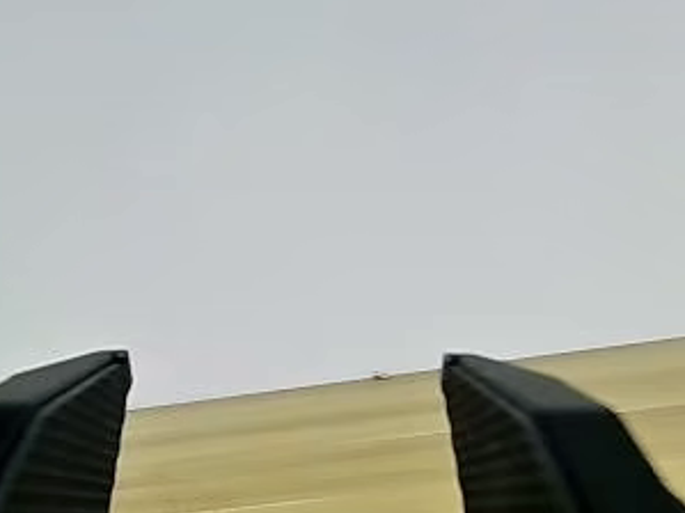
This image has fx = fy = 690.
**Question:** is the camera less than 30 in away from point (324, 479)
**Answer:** Yes.

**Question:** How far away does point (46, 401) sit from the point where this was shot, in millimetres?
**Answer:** Close to 70 mm.

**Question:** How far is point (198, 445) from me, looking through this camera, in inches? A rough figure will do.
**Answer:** About 23 in from the camera.

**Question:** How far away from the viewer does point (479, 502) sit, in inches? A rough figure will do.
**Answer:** I'd say 3 in.

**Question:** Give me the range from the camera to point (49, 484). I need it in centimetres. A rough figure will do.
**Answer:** Estimated at 7 cm.

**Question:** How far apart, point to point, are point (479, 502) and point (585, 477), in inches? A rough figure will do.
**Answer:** I get 1 in.

